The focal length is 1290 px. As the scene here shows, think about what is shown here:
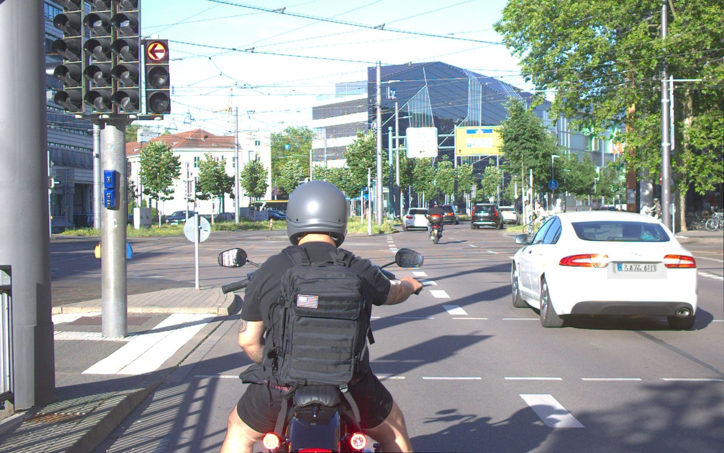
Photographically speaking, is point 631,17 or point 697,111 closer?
point 631,17

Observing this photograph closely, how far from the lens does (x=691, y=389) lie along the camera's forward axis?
425 inches

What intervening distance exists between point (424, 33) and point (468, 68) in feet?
24.0

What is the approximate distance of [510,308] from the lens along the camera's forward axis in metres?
18.8

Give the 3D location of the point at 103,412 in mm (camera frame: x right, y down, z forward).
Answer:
(-1726, 1275, 8714)

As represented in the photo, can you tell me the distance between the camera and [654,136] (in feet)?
211

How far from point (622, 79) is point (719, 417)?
2260 inches

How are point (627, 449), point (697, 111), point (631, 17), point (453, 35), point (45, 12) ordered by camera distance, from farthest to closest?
point (697, 111), point (631, 17), point (453, 35), point (45, 12), point (627, 449)

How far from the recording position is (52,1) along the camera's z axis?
28.6 ft

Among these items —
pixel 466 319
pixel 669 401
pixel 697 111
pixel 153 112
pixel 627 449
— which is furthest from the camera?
pixel 697 111

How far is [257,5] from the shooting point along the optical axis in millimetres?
31011

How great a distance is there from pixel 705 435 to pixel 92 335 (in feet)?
25.3

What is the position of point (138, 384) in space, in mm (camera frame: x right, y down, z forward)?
(-1803, 1318, 10542)

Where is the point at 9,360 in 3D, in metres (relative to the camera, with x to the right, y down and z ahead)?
(-2.28, 0.89, 8.40)

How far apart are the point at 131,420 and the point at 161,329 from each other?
251 inches

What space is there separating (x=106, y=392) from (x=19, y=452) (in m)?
2.64

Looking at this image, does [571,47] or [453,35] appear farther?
[571,47]

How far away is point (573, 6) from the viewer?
62511 millimetres

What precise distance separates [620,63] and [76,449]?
65898 millimetres

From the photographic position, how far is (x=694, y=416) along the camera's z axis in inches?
370

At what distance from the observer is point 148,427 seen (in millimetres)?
8821

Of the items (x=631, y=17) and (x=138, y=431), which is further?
(x=631, y=17)

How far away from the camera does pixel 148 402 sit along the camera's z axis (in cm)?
969
